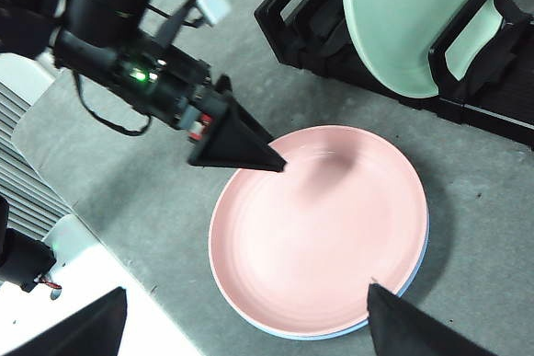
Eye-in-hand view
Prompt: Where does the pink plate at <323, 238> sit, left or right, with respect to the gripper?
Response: right

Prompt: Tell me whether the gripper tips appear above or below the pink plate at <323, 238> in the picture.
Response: below

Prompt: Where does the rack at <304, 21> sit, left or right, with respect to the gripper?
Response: right

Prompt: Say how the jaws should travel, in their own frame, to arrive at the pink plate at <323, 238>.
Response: 7.0 cm right, then 10.1 cm down, then 24.0 cm forward

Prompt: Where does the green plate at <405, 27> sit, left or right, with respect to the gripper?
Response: right

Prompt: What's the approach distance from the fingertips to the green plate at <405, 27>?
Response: approx. 29.1 cm

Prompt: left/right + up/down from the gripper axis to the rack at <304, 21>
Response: 6.4 cm right, then 8.9 cm up

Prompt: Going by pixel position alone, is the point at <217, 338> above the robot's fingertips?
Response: no

